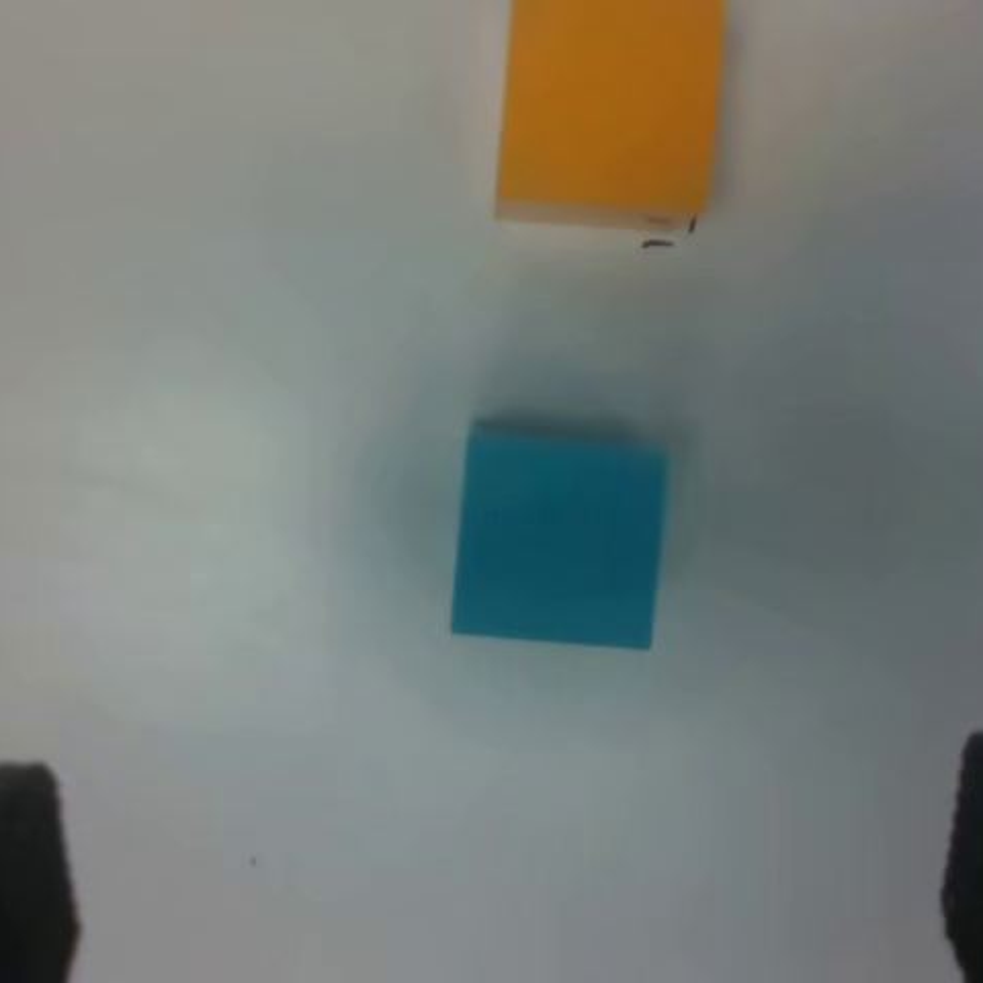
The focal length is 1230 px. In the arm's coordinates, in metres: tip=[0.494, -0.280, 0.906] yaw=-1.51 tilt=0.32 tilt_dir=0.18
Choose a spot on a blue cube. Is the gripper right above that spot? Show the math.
Blue cube: pixel (560, 533)
Spot straight below the gripper: (494, 610)
Error right in the picture ≈ 0.012 m
Error up in the picture ≈ 0.015 m
Picture right, in the arm's axes = (cos(yaw), sin(yaw)) = (cos(-1.51), sin(-1.51)) = (0.061, -0.998)
Picture up, in the arm's axes = (-sin(yaw), cos(yaw)) = (0.998, 0.061)
Move = error right · picture right + error up · picture up = 0.012 · (0.061, -0.998) + 0.015 · (0.998, 0.061) = (0.016, -0.011) m
Goal = tip + move = (0.494, -0.280) + (0.016, -0.011) = (0.510, -0.291) m
Distance to move = √(0.016² + (-0.011)²) = 0.019 m
Lined up (within 0.02 m)? 0.019 < 0.02, so yes
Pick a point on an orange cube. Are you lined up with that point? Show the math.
Orange cube: pixel (611, 105)
Spot straight below the gripper: (494, 610)
Error right in the picture ≈ 0.021 m
Error up in the picture ≈ 0.095 m
Picture right, in the arm's axes = (cos(yaw), sin(yaw)) = (cos(-1.51), sin(-1.51)) = (0.061, -0.998)
Picture up, in the arm's axes = (-sin(yaw), cos(yaw)) = (0.998, 0.061)
Move = error right · picture right + error up · picture up = 0.021 · (0.061, -0.998) + 0.095 · (0.998, 0.061) = (0.096, -0.015) m
Goal = tip + move = (0.494, -0.280) + (0.096, -0.015) = (0.590, -0.295) m
Distance to move = √(0.096² + (-0.015)²) = 0.097 m
Lined up (within 0.02 m)? 0.097 ≥ 0.02, so no
